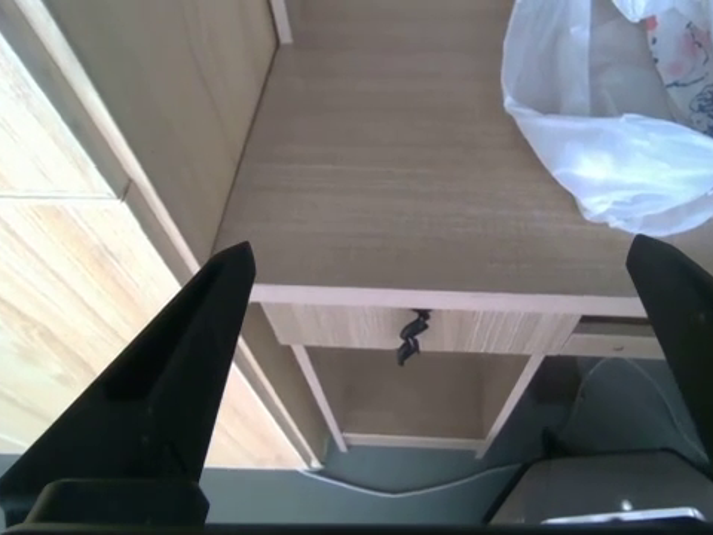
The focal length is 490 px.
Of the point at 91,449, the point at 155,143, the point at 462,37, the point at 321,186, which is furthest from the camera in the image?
the point at 462,37

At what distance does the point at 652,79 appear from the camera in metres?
0.496

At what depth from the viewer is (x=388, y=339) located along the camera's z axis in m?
0.486

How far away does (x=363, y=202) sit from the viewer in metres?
0.432

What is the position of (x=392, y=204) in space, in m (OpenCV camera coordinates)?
(0.034, -0.054, 0.429)

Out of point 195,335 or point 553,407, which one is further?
point 553,407

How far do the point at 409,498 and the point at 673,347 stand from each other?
94.2cm

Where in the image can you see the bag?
(637, 104)

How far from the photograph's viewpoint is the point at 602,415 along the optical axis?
979 millimetres

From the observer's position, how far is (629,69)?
506 mm

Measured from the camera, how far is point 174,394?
0.091 meters

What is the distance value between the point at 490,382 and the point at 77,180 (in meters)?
0.691

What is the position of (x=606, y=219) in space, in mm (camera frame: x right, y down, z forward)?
(201, -38, 380)

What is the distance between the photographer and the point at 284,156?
1.540ft

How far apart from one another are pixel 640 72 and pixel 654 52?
0.026m

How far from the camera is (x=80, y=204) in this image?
0.997ft

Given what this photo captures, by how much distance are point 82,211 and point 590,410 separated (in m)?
1.000

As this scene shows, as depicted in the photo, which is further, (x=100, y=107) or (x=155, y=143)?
(x=155, y=143)
